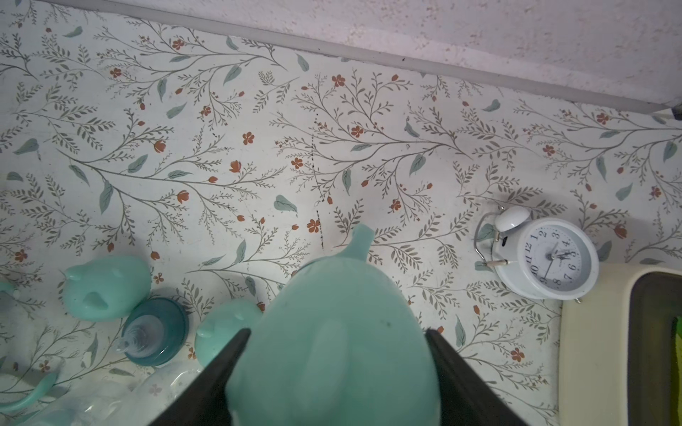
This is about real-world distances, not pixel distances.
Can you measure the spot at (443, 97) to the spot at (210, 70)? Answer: That's roughly 0.335 m.
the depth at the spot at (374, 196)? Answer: It's 0.312 m away.
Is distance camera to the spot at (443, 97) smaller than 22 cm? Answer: No
